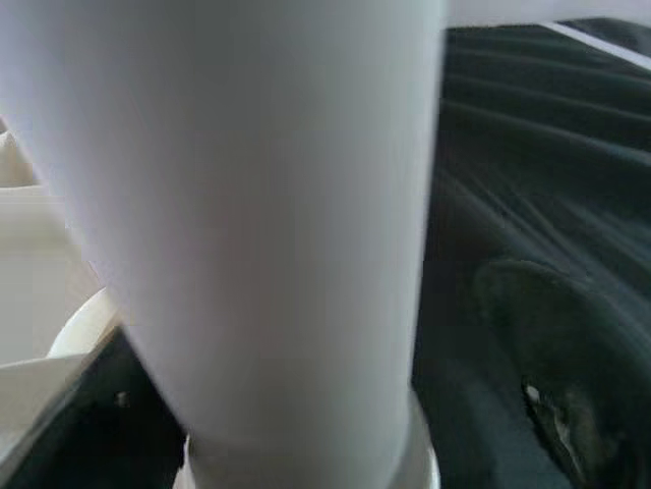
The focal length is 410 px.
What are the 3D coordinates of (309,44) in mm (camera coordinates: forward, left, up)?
(43, 2, 20)

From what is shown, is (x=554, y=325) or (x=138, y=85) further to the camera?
(x=554, y=325)

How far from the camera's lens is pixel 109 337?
0.065 metres

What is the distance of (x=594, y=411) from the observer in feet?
0.205

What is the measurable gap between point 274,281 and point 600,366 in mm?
52

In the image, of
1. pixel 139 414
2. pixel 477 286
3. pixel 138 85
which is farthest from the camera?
pixel 477 286

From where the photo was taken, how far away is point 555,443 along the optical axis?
0.223 ft

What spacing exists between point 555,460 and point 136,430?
70 millimetres

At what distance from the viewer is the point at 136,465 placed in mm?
61

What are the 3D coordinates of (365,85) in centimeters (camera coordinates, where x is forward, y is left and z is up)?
(6.1, -0.6, 2.3)

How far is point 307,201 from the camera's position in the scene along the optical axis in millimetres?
48

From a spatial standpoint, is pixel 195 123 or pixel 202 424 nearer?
pixel 195 123

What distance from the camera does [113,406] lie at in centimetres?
6.0

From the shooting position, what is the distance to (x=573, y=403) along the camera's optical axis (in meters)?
0.065

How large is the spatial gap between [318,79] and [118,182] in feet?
0.082

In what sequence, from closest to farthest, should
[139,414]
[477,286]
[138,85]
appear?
[138,85], [139,414], [477,286]

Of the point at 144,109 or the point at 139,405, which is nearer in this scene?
the point at 144,109

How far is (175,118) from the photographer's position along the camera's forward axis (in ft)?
0.132

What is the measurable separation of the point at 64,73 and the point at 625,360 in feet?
0.273

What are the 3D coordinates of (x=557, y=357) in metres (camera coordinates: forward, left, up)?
(0.068, -0.038, -0.019)

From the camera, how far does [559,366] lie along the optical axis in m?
0.067
